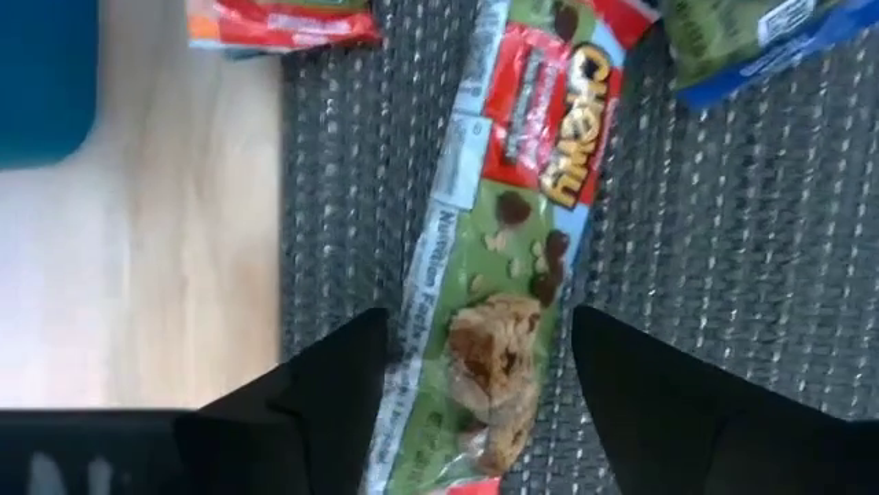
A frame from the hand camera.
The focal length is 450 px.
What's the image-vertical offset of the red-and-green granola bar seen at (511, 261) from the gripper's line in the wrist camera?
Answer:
2.0 centimetres up
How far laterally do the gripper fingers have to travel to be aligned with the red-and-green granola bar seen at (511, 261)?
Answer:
0.5 centimetres right
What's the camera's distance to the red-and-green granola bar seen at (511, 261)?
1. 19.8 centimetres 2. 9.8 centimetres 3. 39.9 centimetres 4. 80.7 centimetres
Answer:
2
